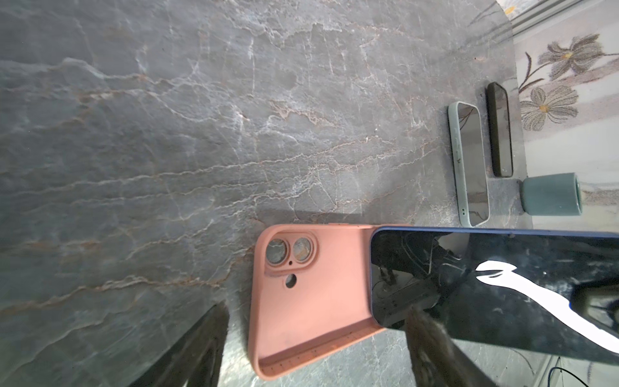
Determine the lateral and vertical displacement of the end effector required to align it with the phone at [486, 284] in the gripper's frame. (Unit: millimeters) It's 109 mm to the right and 24 mm down.
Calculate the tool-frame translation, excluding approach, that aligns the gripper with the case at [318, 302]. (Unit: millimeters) To center the case at [318, 302] on the tool axis, the gripper moves 2 mm to the right and 34 mm down.
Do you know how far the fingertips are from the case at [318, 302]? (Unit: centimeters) About 4.7 cm straight-line.
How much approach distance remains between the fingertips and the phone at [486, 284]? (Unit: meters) The phone at [486, 284] is 0.036 m ahead.
